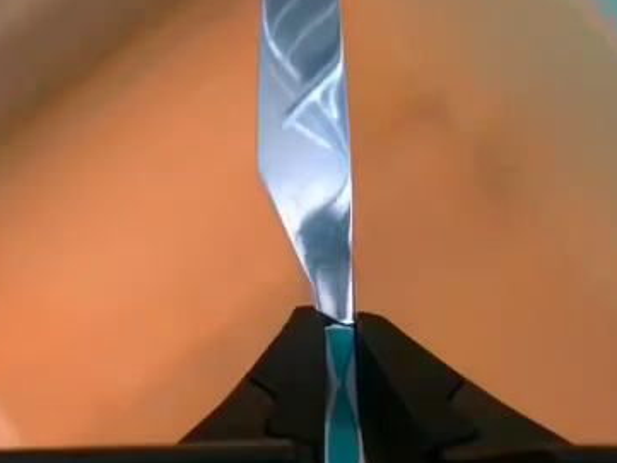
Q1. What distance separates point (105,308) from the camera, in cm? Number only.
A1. 15.9

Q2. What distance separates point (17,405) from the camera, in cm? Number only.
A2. 15.6

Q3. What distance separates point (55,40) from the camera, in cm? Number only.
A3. 15.3

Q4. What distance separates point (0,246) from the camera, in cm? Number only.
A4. 16.4

